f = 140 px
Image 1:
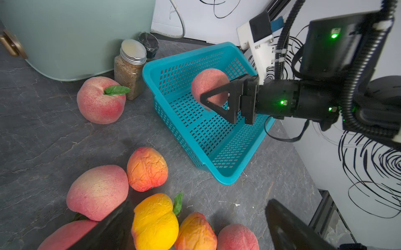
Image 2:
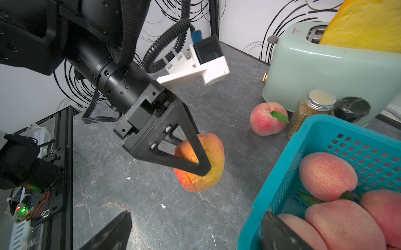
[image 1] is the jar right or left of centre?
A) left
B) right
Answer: A)
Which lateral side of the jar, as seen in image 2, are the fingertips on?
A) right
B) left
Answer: B)
